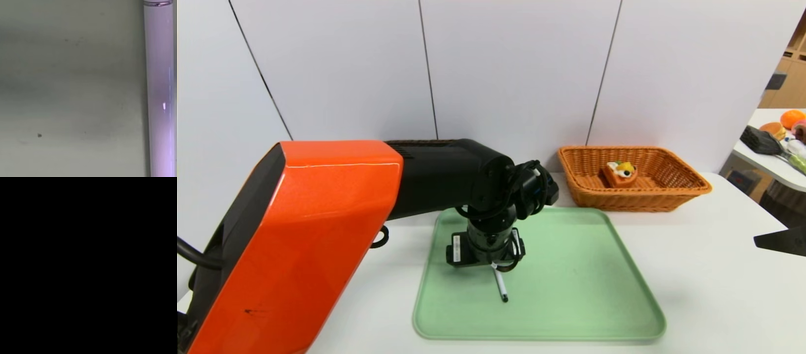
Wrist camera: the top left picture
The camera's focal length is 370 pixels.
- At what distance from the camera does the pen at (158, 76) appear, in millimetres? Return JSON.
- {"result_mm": 127}
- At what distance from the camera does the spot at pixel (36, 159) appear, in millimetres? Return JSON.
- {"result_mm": 147}
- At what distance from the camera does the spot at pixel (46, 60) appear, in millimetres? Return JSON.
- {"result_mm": 129}
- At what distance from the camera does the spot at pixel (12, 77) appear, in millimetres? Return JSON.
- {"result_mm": 132}
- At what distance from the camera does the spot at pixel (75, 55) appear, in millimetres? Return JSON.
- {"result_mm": 129}
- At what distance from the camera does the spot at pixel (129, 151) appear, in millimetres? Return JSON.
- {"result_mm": 146}
